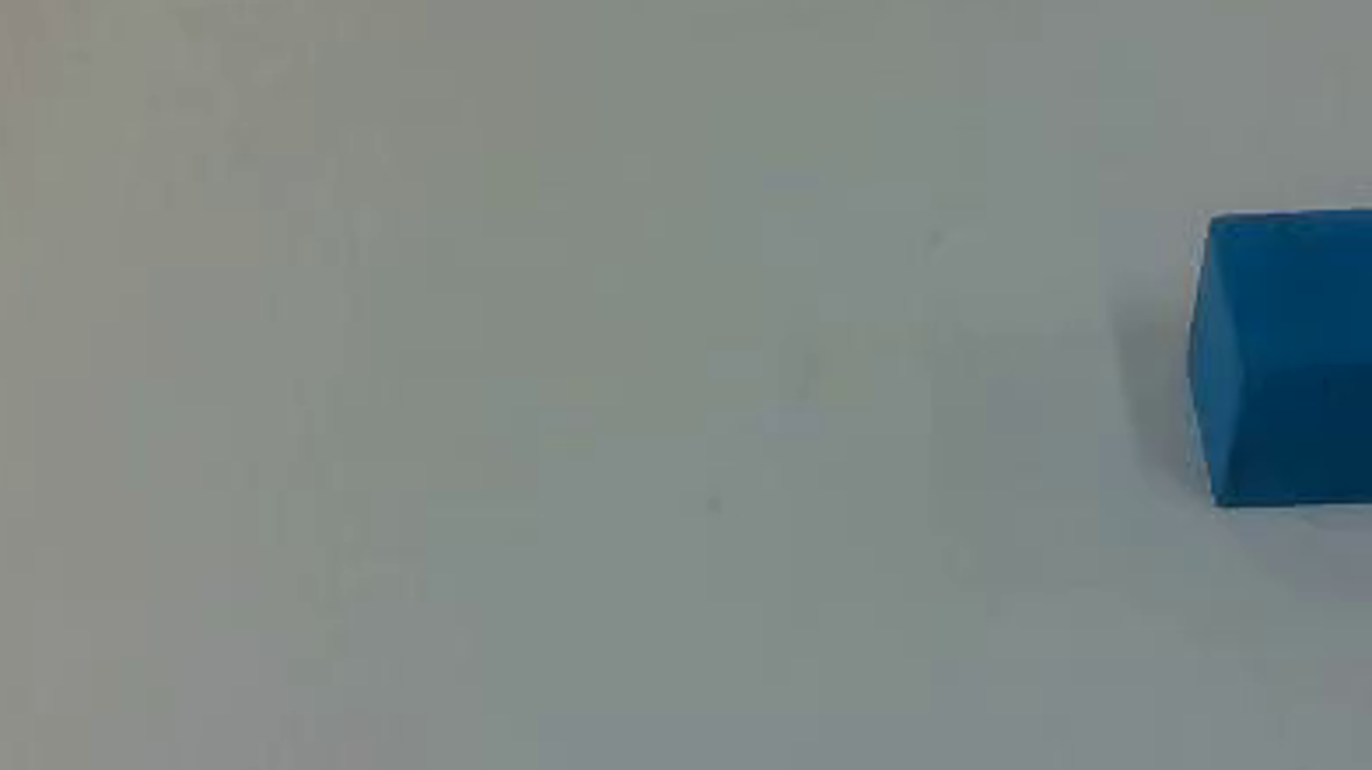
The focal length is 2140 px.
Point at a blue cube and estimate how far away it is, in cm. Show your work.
Location: (1324, 330)
Edge pixels: (1321, 211), (1334, 501)
Span in the image = √((1334 - 1321)² + (501 - 211)²) = 290 px
Real span ≈ 6.7 cm
Depth = focal length · real span / span in the image = 2140 · 6.7 / 290 = 49.4 cm
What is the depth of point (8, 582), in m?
0.504
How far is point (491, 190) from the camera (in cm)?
58.9
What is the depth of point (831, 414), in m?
0.531
